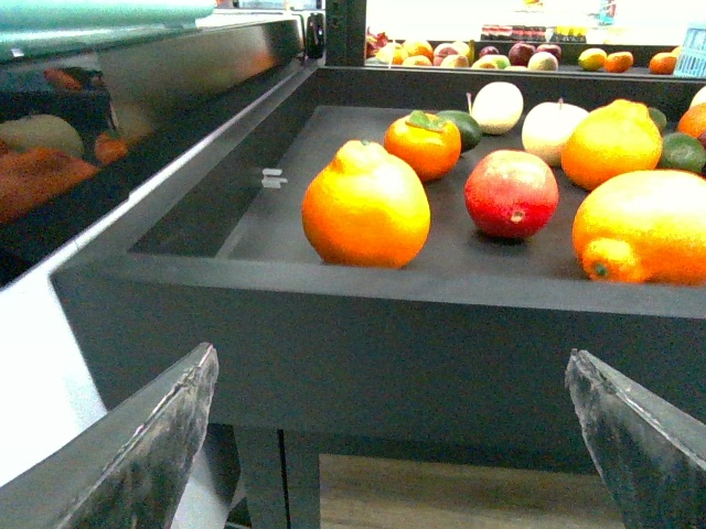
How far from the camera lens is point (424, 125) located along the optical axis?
455 millimetres

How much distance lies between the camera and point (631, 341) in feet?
0.59

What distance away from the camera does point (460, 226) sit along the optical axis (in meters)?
0.38

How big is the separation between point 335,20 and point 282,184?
51.8 cm

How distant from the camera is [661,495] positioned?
74 mm

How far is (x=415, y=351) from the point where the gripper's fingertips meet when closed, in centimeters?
9.2

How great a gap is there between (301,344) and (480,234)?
0.23 metres

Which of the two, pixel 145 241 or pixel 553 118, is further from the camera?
pixel 553 118

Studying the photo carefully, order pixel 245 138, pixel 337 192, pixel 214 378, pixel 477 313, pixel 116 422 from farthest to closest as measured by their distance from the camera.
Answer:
pixel 245 138, pixel 337 192, pixel 477 313, pixel 214 378, pixel 116 422

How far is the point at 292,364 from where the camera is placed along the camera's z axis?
198 mm

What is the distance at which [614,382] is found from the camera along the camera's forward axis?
0.09m

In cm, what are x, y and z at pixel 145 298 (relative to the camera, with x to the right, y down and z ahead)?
(-8.8, 1.2, 18.6)

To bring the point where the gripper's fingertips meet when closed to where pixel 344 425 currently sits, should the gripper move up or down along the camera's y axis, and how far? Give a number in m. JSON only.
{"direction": "down", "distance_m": 0.054}

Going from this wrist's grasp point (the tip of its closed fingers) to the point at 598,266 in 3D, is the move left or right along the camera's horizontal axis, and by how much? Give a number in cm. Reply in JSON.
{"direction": "right", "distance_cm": 14.6}

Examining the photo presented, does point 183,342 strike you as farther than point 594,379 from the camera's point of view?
Yes

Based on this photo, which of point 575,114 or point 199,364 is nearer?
point 199,364

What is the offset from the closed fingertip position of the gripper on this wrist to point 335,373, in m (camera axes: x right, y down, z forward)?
(-0.016, 0.026, 0.097)

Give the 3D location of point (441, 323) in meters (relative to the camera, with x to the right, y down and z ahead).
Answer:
(0.037, 0.023, 0.184)

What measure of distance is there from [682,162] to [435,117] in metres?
0.25

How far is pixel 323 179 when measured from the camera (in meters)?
0.29

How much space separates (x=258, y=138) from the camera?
1.398 feet

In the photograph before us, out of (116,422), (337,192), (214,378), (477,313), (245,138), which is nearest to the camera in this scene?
(116,422)

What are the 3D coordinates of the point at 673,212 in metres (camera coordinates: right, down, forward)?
(0.186, -0.033, 0.253)

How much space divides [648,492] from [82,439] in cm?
9.5

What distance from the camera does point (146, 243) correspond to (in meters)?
0.22

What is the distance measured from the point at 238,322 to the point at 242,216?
21.2cm

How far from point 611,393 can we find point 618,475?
0.050 feet
